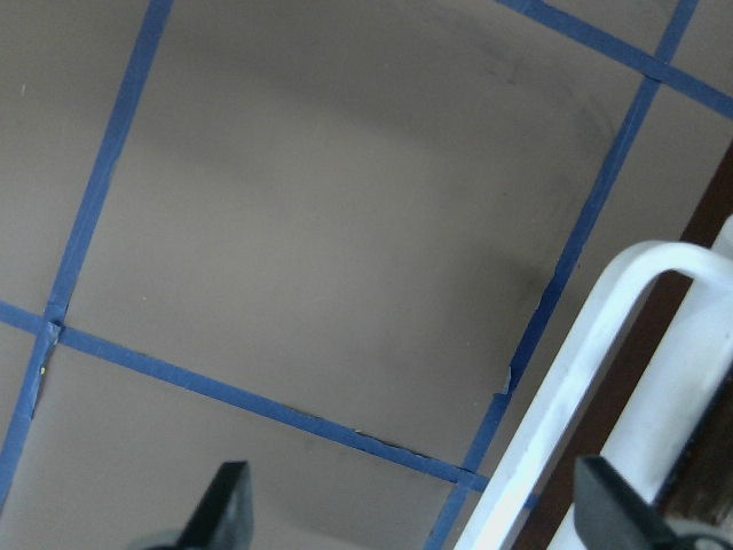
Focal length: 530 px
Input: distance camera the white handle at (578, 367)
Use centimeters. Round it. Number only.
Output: 15
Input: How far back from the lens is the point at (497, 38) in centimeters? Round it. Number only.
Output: 27
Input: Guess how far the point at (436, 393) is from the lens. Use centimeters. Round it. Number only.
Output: 30
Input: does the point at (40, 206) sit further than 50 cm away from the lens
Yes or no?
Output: No
